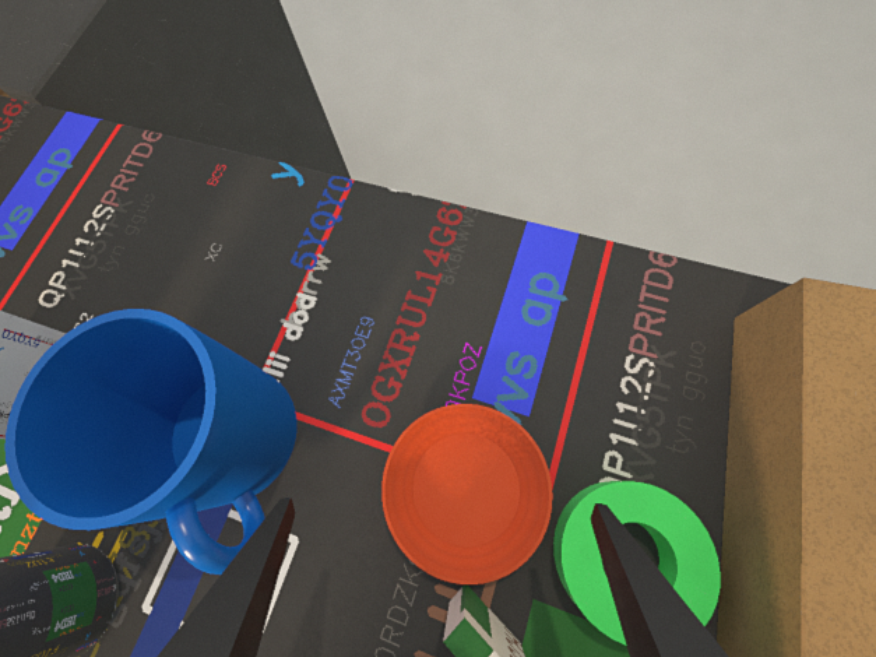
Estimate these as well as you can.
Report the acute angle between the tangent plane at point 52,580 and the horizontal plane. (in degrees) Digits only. 90
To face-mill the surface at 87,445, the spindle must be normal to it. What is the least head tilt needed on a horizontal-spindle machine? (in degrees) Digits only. 2
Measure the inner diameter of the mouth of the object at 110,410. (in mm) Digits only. 74
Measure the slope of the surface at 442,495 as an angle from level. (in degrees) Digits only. 0
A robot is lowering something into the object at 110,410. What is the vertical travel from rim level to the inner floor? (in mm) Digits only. 85
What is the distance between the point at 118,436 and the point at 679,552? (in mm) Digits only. 264
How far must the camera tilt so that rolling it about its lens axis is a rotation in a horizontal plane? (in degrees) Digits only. 19
